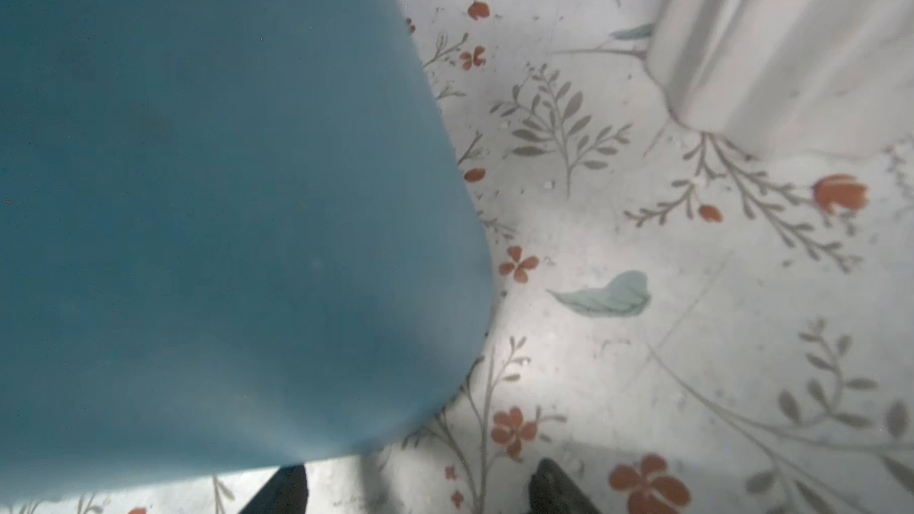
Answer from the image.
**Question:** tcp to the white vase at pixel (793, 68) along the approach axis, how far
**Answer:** Around 32 millimetres

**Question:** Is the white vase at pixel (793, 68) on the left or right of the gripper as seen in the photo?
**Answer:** Right

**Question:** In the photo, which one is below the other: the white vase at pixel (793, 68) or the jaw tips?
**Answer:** The jaw tips

